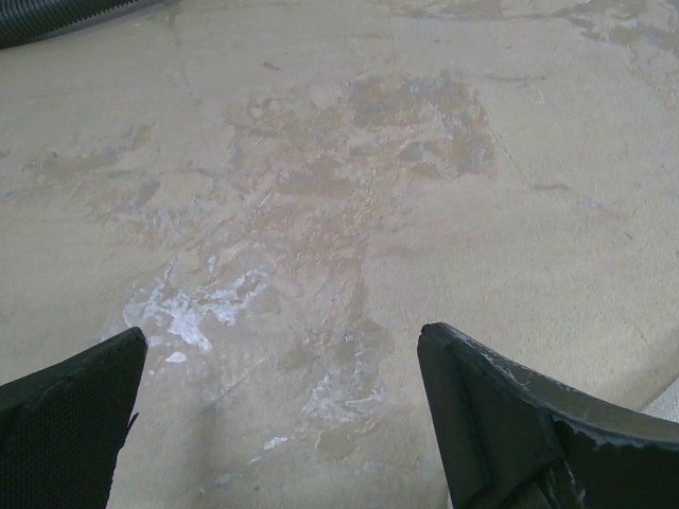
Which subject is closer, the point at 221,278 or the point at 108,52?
the point at 221,278

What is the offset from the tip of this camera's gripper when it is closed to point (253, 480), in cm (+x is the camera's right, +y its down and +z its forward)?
(-1.5, 5.7, 1.7)

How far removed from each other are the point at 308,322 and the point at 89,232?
0.394 ft

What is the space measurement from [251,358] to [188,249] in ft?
0.209

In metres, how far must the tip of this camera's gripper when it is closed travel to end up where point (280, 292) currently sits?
0.057

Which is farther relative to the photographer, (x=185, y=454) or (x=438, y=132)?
(x=438, y=132)

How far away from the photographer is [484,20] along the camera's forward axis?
0.300m

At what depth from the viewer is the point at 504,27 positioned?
0.296 m

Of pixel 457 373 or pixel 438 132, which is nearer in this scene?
pixel 457 373

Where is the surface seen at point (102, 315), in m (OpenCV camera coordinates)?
(-0.106, 0.027, 0.197)

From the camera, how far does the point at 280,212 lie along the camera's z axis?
0.224m

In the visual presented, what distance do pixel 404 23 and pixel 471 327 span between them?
20.9cm

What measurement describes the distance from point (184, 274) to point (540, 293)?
15.9 cm

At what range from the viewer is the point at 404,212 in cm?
22.4

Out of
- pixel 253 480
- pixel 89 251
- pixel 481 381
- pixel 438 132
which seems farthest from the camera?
pixel 438 132

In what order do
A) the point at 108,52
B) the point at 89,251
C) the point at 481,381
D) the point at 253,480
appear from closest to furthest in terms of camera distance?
1. the point at 481,381
2. the point at 253,480
3. the point at 89,251
4. the point at 108,52

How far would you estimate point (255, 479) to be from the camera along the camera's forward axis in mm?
164

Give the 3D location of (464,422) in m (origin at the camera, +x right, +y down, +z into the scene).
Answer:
(0.032, 0.044, 0.120)

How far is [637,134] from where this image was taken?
0.248 meters

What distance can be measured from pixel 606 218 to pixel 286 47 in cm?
20.8

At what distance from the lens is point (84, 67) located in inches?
11.11

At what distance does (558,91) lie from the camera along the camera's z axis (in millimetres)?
265

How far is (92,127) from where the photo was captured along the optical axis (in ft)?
0.837

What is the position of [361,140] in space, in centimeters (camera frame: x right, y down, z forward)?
(1.1, -6.1, 24.7)

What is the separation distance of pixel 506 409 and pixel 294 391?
0.102 m

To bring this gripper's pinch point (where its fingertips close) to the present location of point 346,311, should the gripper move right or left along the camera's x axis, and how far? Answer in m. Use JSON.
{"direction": "right", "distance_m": 0.019}

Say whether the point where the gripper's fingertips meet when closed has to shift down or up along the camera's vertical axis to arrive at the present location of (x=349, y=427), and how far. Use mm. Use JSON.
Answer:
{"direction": "down", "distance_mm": 40}
